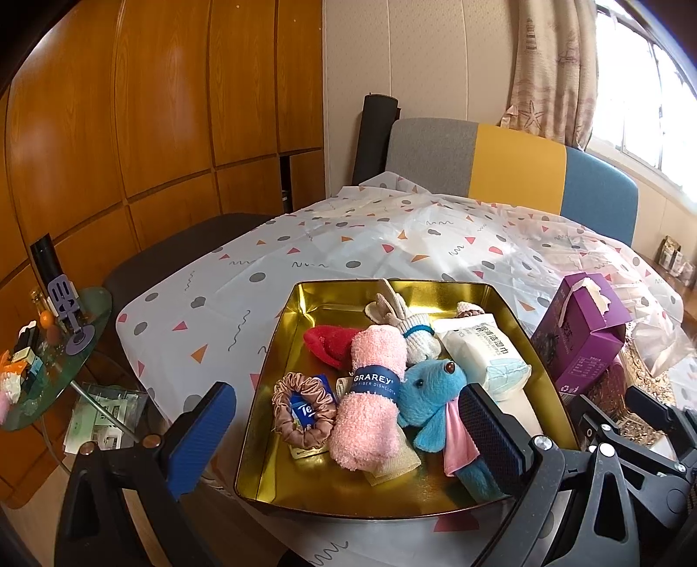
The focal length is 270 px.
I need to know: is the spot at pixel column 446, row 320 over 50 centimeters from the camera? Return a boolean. False
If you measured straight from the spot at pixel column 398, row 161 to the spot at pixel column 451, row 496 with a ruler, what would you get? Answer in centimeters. 115.3 centimeters
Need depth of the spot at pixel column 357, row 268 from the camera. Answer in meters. 0.482 meters
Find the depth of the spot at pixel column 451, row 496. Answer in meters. 0.169 meters
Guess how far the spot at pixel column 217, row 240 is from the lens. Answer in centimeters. 65.8 centimeters
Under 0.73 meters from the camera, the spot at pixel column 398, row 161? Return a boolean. False
